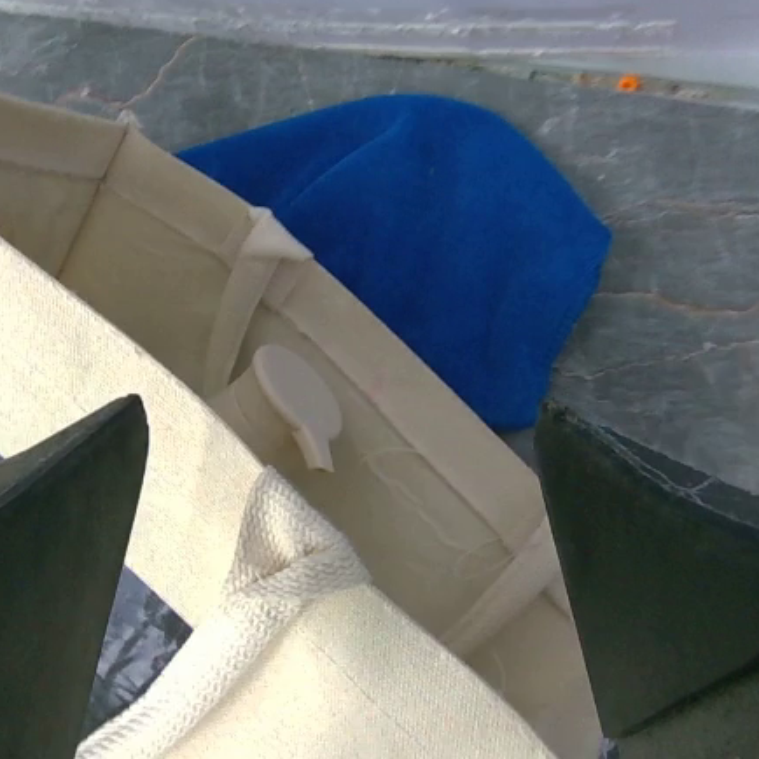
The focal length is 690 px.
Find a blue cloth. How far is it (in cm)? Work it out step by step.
Pixel: (434, 252)
Opposite edges: (352, 292), (503, 118)
Size in the image = √((503 - 352)² + (292 - 118)²) = 230 px
Physical size ≈ 10.5 cm
Distance = focal length · physical size / size in the image = 690 · 10.5 / 230 = 31.5 cm
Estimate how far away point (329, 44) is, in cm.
35.2
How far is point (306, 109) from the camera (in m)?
0.355
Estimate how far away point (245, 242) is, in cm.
30.3
